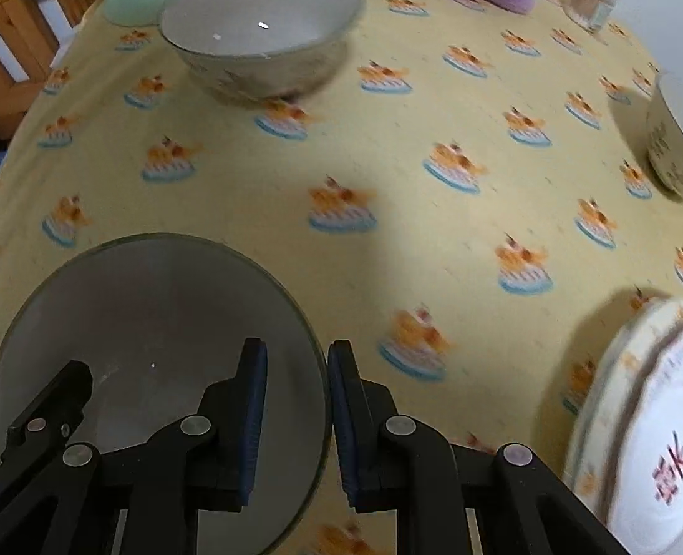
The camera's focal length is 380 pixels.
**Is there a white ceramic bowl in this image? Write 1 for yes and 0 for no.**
1

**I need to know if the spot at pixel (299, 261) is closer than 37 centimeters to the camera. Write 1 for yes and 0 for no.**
1

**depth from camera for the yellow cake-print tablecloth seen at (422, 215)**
22.0 centimeters

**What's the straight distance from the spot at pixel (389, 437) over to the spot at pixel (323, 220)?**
15.3 centimeters

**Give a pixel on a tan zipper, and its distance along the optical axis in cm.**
not in frame

